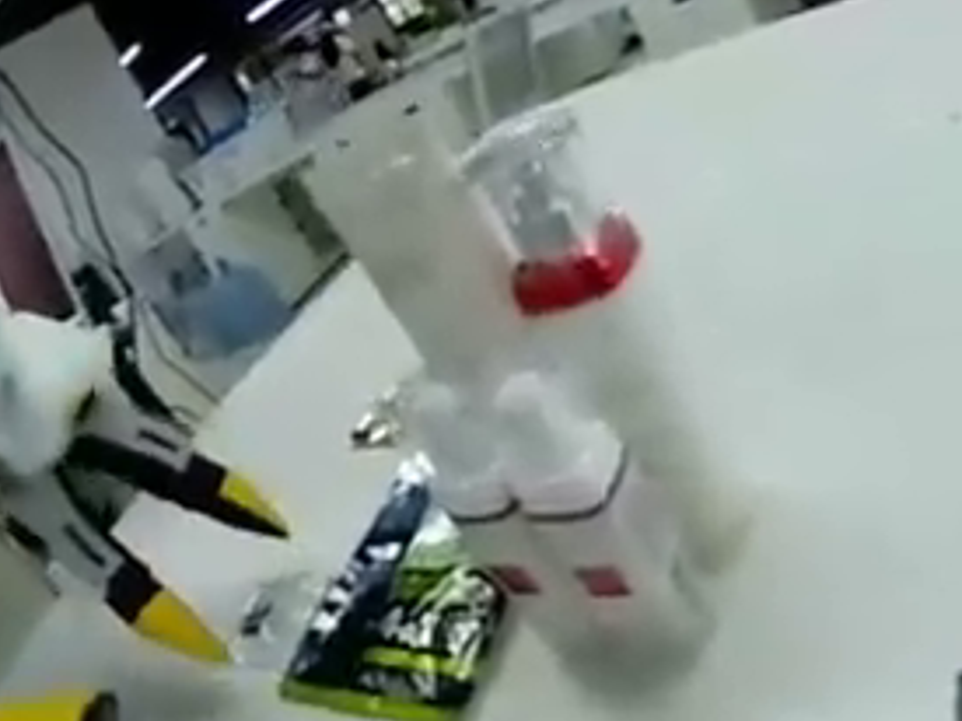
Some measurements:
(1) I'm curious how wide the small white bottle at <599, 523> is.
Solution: 3.6 cm
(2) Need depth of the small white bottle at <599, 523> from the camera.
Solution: 20.0 cm
